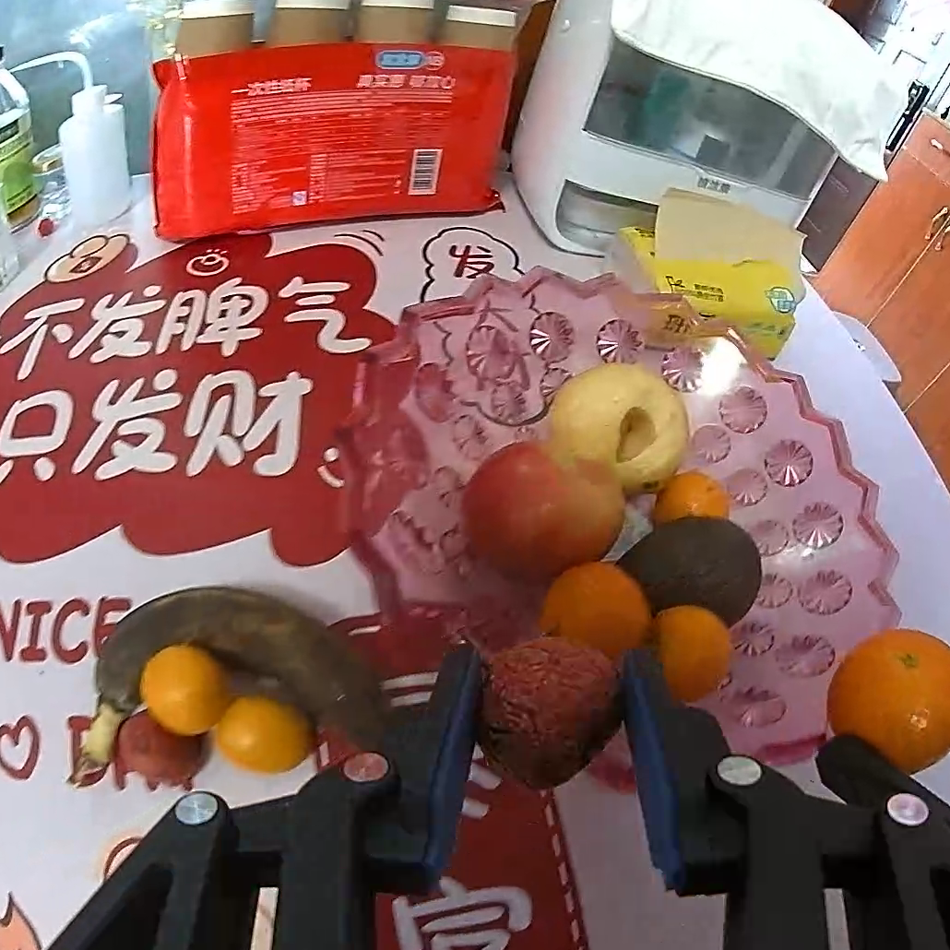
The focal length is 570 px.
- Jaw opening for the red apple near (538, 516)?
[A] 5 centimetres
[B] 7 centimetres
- B
